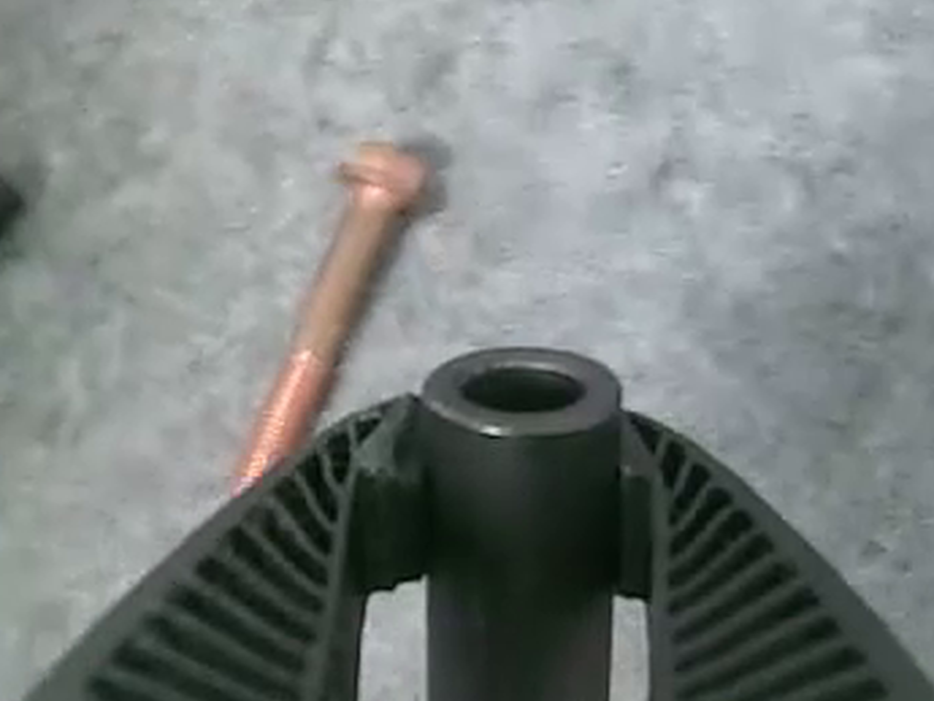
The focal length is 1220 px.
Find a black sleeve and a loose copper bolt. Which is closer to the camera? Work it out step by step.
Black sleeve: pixel (518, 537), depth ≈ 11.4 cm
Loose copper bolt: pixel (326, 299), depth ≈ 24.3 cm
Compare the depths: 11.4 < 24.3
Closer to the camera: black sleeve
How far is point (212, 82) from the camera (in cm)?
28.1
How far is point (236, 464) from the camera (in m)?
0.241
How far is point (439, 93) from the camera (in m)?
0.269
